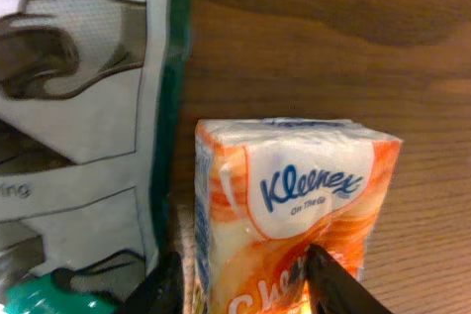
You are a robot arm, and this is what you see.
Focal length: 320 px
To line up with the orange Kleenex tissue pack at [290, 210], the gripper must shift right.
